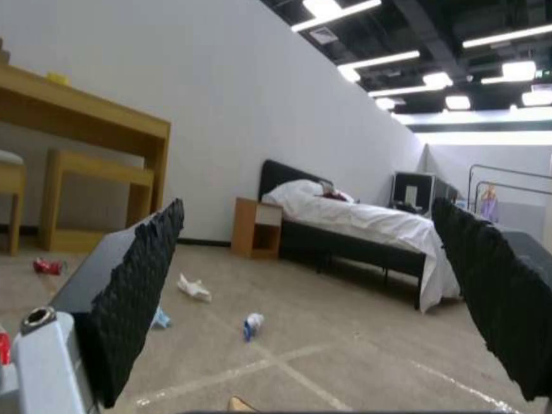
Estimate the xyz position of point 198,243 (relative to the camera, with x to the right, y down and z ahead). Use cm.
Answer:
(-78.4, 27.7, 312.5)

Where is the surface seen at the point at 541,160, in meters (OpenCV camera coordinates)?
(4.844, -0.640, 5.460)

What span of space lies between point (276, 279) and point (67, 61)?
6.485ft

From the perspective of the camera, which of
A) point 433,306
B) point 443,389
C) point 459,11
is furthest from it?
point 459,11

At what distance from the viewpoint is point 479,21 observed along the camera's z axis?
222.81 inches

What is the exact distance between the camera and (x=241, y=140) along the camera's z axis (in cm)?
344.1

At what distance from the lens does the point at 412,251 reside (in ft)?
7.640

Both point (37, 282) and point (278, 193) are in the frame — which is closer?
point (37, 282)

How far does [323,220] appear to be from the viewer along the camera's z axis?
296.5 centimetres

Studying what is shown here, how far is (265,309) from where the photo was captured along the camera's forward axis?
165.7 cm

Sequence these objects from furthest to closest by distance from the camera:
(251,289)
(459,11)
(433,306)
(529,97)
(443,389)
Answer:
(529,97) → (459,11) → (433,306) → (251,289) → (443,389)

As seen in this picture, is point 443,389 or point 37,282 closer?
point 443,389

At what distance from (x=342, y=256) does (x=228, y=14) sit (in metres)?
2.194

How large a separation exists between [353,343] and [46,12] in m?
2.620

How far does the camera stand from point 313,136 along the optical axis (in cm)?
426.5

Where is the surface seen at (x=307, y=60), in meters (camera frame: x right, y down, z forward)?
(0.426, -1.457, 4.104)

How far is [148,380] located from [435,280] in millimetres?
2046

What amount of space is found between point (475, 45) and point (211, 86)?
557.7 centimetres

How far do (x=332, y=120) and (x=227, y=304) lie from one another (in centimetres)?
339.3

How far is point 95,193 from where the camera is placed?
249.1cm

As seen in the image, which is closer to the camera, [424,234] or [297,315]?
[297,315]

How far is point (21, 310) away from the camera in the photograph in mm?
1150

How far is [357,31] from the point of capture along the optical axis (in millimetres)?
6785
